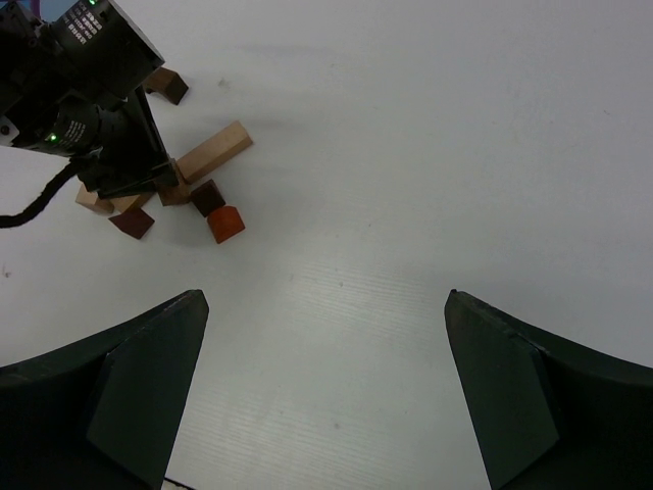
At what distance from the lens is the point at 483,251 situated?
384mm

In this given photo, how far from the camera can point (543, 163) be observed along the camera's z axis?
0.40m

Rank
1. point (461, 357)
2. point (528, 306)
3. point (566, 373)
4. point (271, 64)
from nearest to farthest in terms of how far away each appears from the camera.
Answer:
1. point (566, 373)
2. point (461, 357)
3. point (528, 306)
4. point (271, 64)

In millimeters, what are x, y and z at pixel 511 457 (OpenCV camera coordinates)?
(45, 51, 95)

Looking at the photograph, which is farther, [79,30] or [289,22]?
[289,22]

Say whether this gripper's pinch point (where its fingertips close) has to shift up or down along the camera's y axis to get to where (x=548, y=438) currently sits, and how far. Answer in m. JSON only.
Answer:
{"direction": "down", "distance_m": 0.018}

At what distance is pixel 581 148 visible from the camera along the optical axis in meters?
0.39

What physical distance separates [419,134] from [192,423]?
377mm

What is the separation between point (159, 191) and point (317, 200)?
17.4 centimetres

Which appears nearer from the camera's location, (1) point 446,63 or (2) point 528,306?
(2) point 528,306

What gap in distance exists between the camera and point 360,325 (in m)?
0.39

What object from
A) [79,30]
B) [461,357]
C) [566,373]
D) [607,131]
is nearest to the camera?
[566,373]

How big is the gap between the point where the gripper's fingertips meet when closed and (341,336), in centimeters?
24.8

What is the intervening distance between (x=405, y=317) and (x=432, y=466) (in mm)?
127

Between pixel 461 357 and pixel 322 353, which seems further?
pixel 322 353

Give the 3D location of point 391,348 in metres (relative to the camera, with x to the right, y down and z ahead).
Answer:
(0.064, 0.098, 0.374)

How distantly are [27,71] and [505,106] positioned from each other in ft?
1.37

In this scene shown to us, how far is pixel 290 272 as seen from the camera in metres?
0.42

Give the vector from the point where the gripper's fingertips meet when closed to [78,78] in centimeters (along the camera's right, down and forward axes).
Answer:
(-15.4, -12.5, 10.1)

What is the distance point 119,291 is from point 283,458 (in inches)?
10.00

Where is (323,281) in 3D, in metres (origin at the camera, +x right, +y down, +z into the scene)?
(0.001, 0.038, 0.406)

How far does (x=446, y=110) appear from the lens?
0.44 metres

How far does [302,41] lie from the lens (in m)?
0.50

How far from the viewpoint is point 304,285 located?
40.9 cm

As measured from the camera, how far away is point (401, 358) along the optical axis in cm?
37.0

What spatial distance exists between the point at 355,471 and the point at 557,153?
0.36m

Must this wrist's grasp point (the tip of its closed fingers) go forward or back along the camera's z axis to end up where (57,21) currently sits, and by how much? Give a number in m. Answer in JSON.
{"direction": "forward", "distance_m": 0.091}
